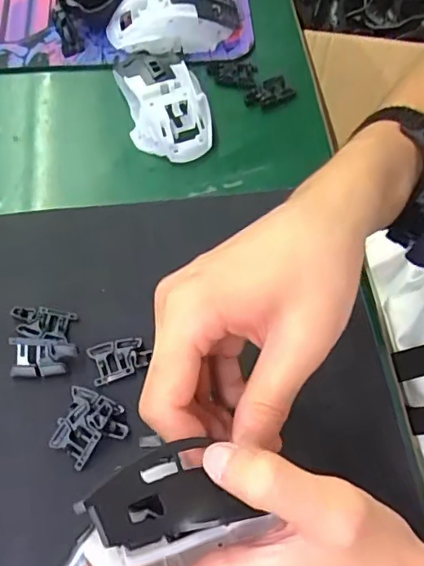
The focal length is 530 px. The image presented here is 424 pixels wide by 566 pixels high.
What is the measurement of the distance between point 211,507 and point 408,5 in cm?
73.7

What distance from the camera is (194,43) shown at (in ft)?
1.592

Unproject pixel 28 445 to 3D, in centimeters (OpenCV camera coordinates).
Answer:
(-11.3, 10.0, 32.0)

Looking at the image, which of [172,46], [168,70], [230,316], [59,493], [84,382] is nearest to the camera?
[230,316]

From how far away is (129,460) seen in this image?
31.9 cm

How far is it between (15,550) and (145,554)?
145mm

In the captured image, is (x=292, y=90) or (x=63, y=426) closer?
(x=63, y=426)

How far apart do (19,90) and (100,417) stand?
0.316 meters

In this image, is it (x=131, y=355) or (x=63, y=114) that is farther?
(x=63, y=114)

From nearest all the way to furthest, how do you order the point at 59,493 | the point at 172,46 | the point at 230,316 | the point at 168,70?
the point at 230,316
the point at 59,493
the point at 168,70
the point at 172,46

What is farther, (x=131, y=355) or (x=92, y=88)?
(x=92, y=88)

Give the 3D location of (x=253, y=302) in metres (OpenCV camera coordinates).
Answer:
(0.017, 0.008, 0.225)

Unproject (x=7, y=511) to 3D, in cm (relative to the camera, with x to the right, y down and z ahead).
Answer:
(-12.0, 13.4, 30.3)

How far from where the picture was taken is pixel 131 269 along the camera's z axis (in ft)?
1.250

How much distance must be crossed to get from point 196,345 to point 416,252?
170mm

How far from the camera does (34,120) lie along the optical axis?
1.471ft

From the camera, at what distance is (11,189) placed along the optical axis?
1.341 ft

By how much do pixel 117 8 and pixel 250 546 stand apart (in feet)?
1.490

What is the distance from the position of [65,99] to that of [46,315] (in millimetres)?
205

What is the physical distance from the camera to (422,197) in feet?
1.063

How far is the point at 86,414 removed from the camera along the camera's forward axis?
0.320 m

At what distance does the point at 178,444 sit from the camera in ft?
0.709

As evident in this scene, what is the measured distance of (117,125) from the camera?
0.451m
